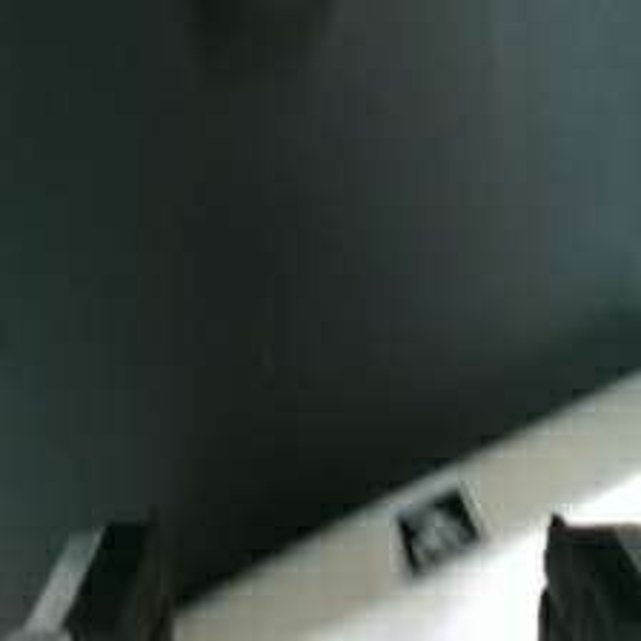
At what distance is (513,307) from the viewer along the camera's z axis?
0.474 feet

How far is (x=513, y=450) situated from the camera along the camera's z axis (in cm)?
14.6

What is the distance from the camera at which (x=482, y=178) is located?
0.460ft

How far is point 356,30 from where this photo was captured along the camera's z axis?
134 mm

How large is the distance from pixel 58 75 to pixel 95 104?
11 mm

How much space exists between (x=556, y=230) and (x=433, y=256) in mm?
39

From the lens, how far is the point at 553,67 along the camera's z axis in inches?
5.41

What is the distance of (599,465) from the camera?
0.133 meters

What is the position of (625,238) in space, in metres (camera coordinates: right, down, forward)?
(0.095, -0.014, 0.143)

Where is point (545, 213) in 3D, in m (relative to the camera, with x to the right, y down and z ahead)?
(0.069, -0.018, 0.142)

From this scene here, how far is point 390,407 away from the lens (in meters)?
0.146

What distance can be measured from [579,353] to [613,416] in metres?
0.014

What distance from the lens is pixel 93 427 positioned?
0.144 meters

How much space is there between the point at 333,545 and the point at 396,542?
21mm

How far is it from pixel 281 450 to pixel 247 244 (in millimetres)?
39

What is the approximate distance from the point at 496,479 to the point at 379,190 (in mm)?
62

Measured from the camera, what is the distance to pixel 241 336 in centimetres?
14.2

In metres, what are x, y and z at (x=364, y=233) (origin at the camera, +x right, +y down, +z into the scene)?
(0.012, -0.014, 0.140)
